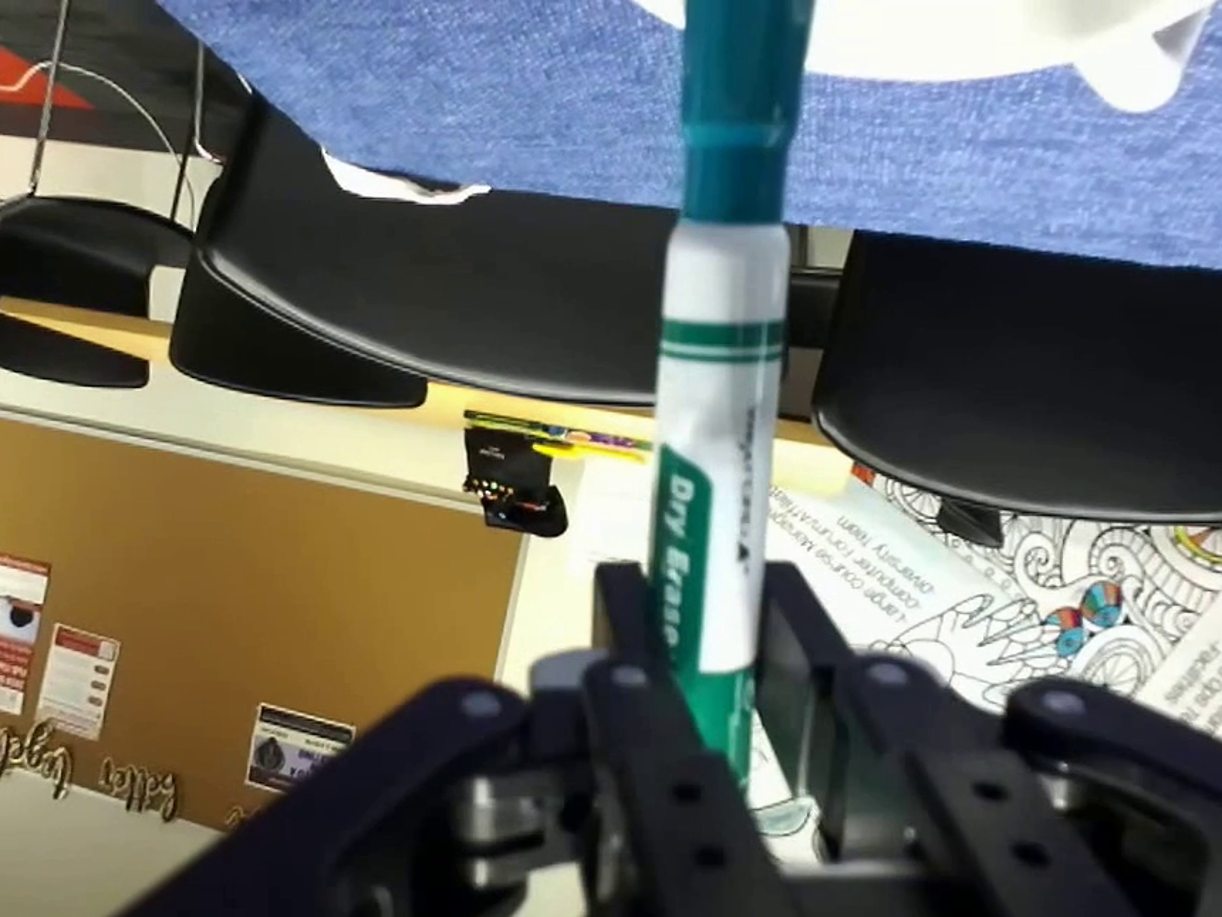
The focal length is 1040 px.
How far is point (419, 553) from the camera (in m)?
2.85
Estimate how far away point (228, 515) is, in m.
3.01
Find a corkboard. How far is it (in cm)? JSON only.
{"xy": [290, 592], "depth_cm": 294.0}
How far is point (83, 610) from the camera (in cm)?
310.8
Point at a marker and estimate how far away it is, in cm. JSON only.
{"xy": [695, 388], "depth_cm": 14.6}
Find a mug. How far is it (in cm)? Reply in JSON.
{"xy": [1010, 44], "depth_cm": 16.4}
